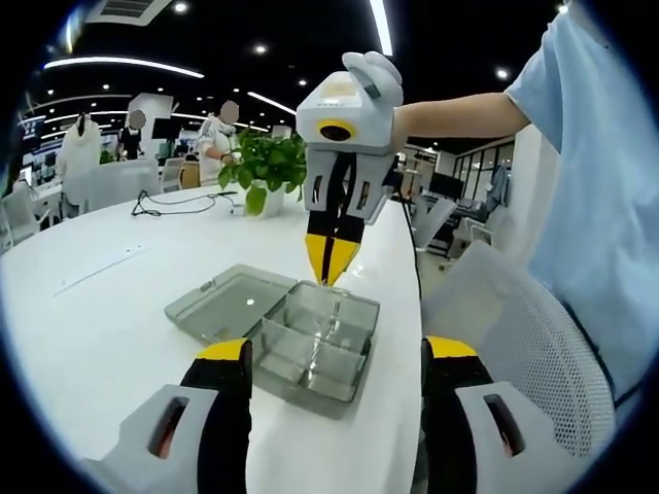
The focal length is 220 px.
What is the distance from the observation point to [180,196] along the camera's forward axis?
0.845 metres

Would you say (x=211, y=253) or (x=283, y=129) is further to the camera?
(x=283, y=129)

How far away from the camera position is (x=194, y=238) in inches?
18.42

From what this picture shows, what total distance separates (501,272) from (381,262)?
0.312m

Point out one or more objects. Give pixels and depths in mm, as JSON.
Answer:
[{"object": "box", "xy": [310, 345], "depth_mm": 204}]

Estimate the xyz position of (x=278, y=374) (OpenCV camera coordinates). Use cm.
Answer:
(-6.1, 13.9, 20.0)

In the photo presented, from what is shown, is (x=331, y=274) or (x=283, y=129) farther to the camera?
(x=283, y=129)

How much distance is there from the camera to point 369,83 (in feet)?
0.398

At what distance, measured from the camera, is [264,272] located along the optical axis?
33.0cm

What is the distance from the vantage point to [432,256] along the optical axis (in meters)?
2.859

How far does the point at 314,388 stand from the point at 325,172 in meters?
0.218

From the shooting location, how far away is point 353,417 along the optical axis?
164 millimetres

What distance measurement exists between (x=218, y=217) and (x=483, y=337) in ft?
2.451

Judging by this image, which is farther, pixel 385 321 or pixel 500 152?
pixel 500 152

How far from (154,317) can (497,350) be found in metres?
0.448

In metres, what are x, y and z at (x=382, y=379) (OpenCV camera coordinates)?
(0.056, 0.156, 0.214)

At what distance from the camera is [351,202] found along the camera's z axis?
0.188m

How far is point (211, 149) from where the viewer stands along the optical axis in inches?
53.01
